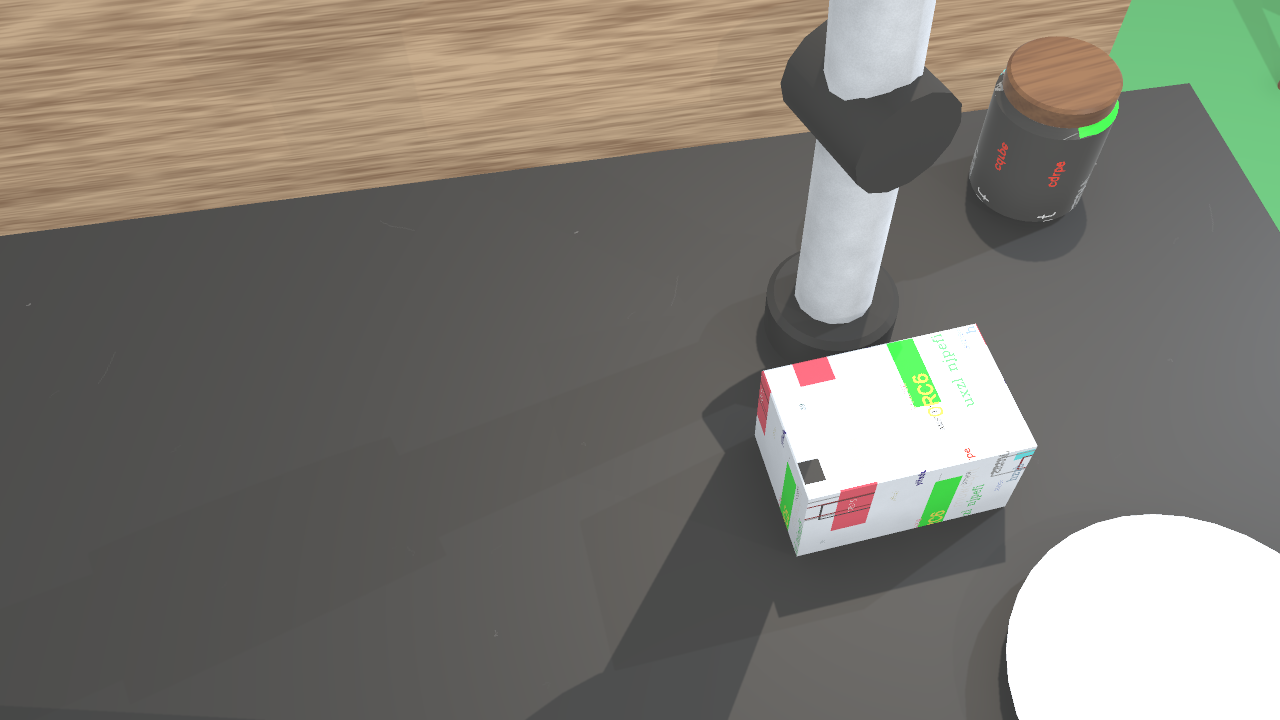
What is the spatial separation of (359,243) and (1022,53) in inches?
17.45

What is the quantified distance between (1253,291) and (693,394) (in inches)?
14.31

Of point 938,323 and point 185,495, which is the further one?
point 938,323

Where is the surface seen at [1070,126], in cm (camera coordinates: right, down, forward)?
(25.8, -14.0, 67.7)

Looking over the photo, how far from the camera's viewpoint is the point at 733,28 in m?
0.87

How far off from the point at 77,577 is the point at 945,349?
1.629 ft

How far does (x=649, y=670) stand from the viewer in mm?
591

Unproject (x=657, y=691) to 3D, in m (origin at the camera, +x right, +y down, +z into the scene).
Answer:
(0.009, 0.172, 0.585)

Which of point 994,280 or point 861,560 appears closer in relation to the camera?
point 861,560

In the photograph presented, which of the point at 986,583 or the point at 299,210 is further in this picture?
the point at 299,210

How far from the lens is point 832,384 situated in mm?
602

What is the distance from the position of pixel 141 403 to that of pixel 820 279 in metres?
0.42

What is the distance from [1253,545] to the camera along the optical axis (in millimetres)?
602

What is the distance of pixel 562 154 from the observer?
3.129 ft

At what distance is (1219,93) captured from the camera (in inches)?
65.27

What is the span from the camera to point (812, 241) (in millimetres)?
622

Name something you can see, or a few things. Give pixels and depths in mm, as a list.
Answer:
- box (890, 438): 583 mm

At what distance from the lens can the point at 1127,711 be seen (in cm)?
56.9
